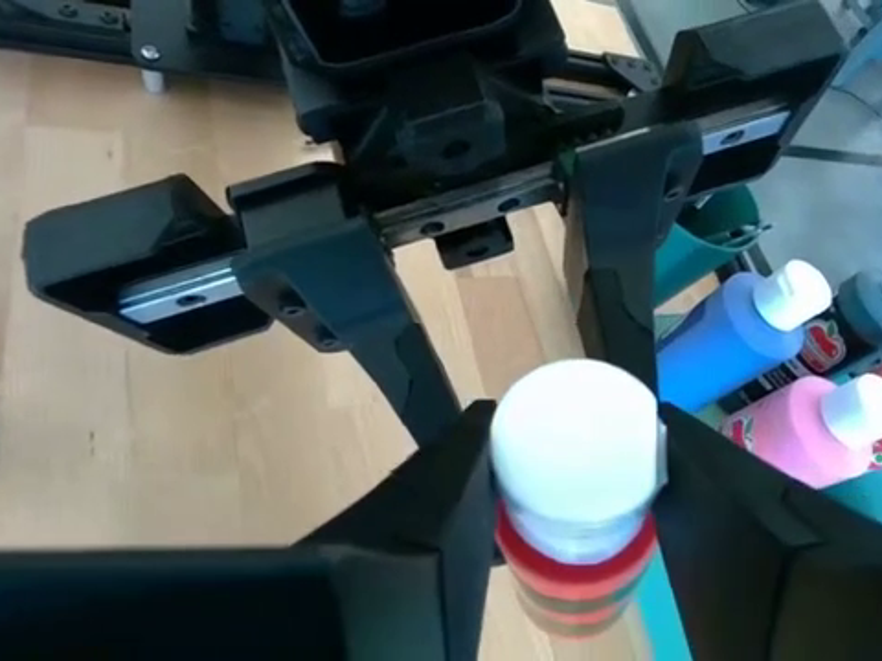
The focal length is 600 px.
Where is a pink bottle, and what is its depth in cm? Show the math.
Position in the image: (811, 428)
Endpoints: (796, 383), (844, 480)
Apparent size = √((844 − 796)² + (480 − 383)²) = 108 px
True size ≈ 4.7 cm
Depth = focal length × true size ÷ apparent size = 600 × 4.7 ÷ 108 = 26.1 cm
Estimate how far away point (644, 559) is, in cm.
10.0
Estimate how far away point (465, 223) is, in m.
0.156
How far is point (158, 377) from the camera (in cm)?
29.9
